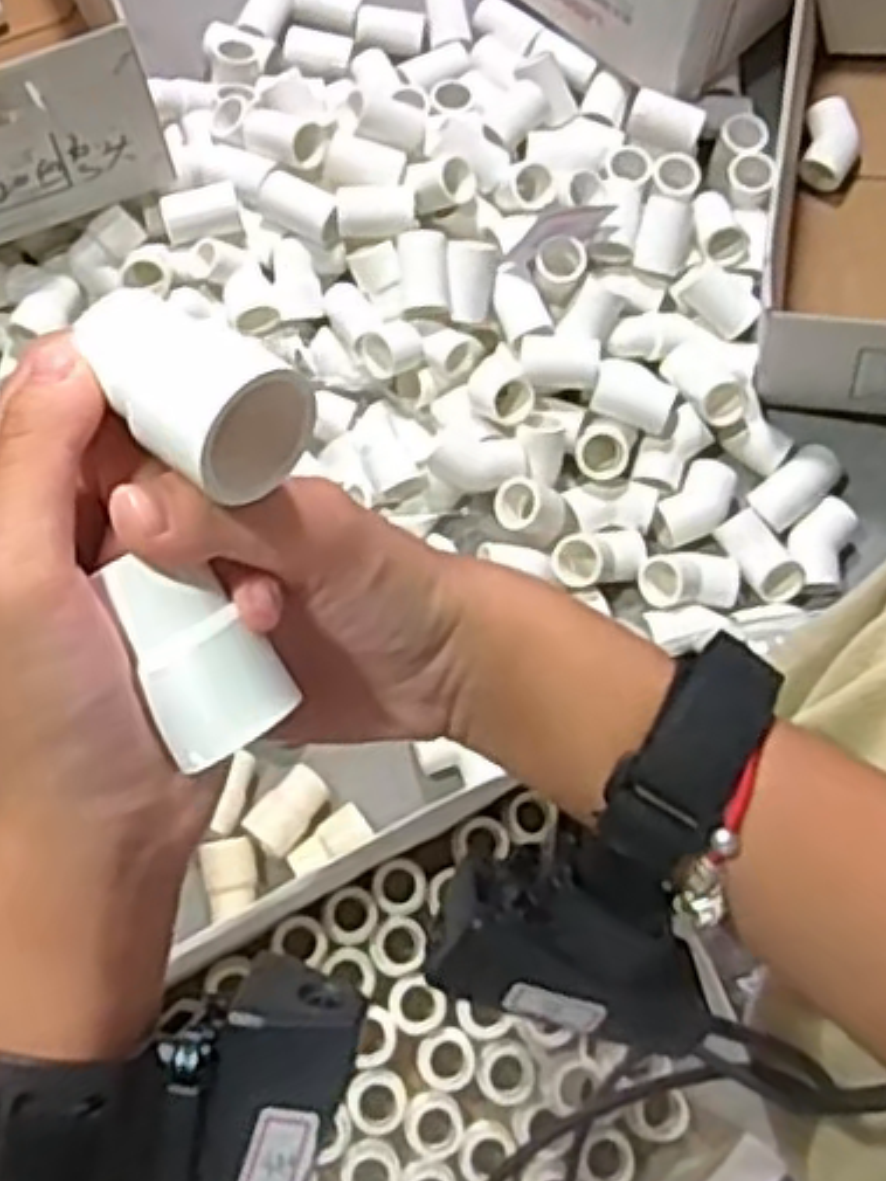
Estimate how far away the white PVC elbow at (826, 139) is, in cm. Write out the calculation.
Endpoints: (838, 95), (825, 195)
Actual size ≈ 7.0 cm
Size in the image = √((838 − 825)² + (195 − 95)²) = 101 px
Focal length ≈ 1310 px
Depth = focal length × actual size ÷ size in the image = 1310 × 7.0 ÷ 101 = 90.8 cm
